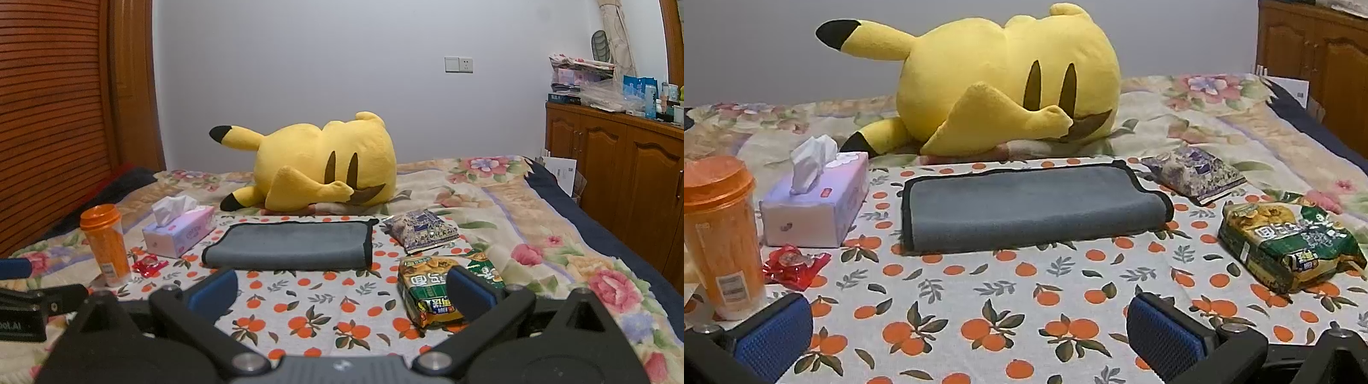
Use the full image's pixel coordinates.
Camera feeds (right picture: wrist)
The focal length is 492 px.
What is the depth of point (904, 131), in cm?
85.9
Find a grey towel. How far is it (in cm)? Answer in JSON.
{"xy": [1028, 210], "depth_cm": 55.1}
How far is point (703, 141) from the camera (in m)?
0.827
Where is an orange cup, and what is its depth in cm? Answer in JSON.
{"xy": [716, 236], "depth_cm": 35.9}
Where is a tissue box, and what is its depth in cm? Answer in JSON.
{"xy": [818, 206], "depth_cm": 49.7}
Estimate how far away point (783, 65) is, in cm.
178.0
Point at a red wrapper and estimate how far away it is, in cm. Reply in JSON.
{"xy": [794, 265], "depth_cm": 45.9}
